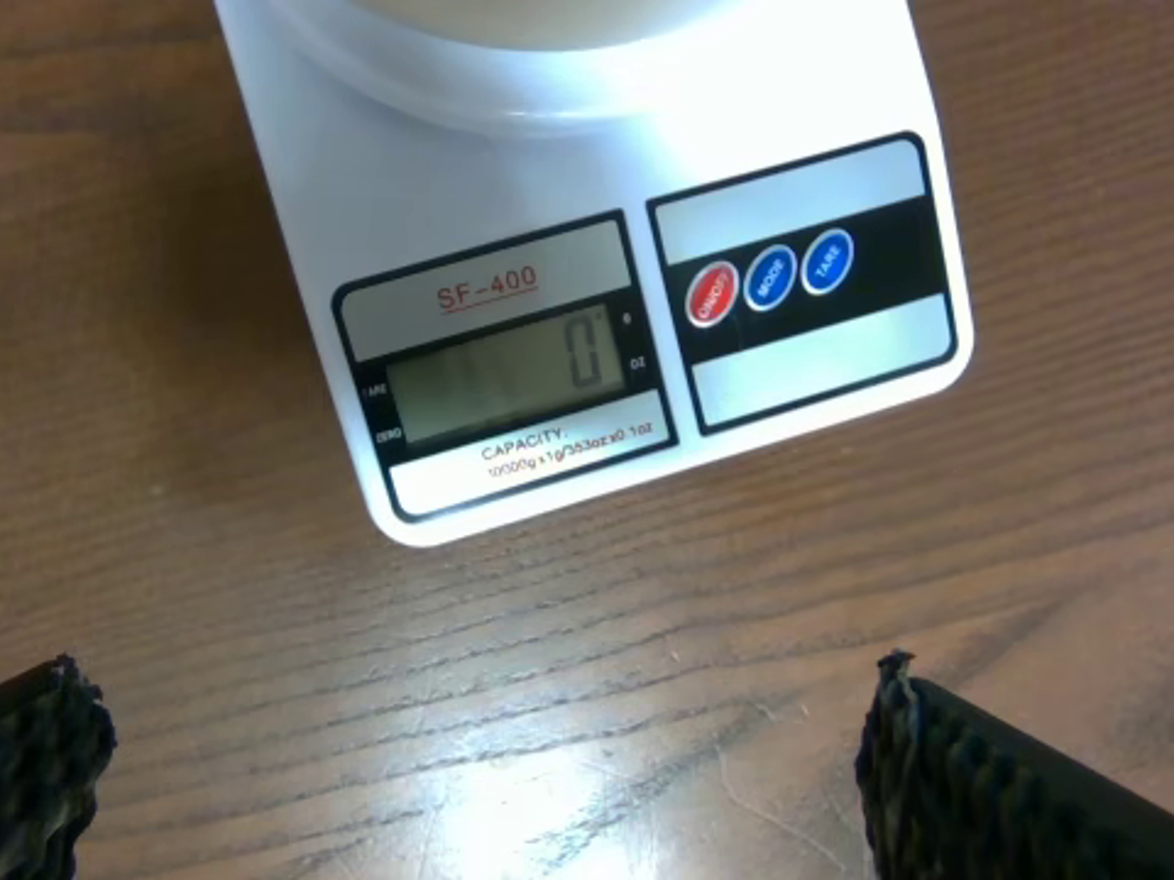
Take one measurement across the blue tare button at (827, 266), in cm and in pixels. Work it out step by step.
Physical span ≈ 1.4 cm
Opposite edges: (827, 231), (827, 292)
Apparent span = 292 - 231 = 61 px
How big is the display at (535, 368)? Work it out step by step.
Physical span ≈ 5.2 cm
Opposite edges: (396, 408), (615, 346)
Apparent span = √((615 - 396)² + (408 - 346)²) = 228 px
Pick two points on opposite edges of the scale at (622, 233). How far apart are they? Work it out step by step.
Physical span ≈ 15.2 cm
Opposite edges: (298, 281), (931, 100)
Apparent span = √((931 - 298)² + (281 - 100)²) = 658 px
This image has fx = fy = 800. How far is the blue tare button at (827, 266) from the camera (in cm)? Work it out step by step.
Depth = focal length · physical span / apparent span = 800 · 1.4 / 61 = 18.4 cm
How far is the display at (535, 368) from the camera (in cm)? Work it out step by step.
Depth = focal length · physical span / apparent span = 800 · 5.2 / 228 = 18.2 cm
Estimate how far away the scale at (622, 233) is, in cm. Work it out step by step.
Depth = focal length · physical span / apparent span = 800 · 15.2 / 658 = 18.5 cm
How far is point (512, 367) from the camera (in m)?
0.180
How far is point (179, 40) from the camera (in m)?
0.191
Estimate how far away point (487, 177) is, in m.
0.175
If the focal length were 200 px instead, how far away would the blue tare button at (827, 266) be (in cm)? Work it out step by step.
Depth = focal length · physical span / apparent span = 200 · 1.4 / 61 = 4.6 cm
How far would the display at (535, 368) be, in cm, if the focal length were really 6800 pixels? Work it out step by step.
Depth = focal length · physical span / apparent span = 6800 · 5.2 / 228 = 155.1 cm
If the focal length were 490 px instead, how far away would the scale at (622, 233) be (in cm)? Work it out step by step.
Depth = focal length · physical span / apparent span = 490 · 15.2 / 658 = 11.3 cm
